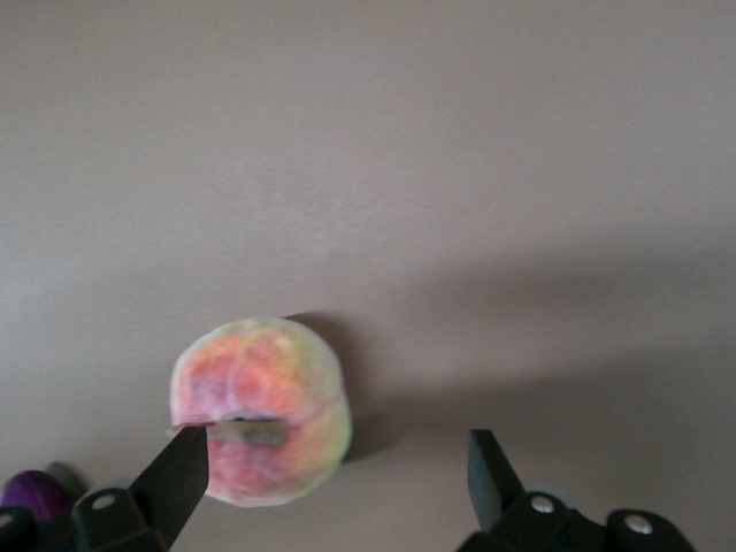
Input: What left/right and up/down correction puts the peach dead ahead of the jaws?
Output: 3.0 cm left, then 2.2 cm up.
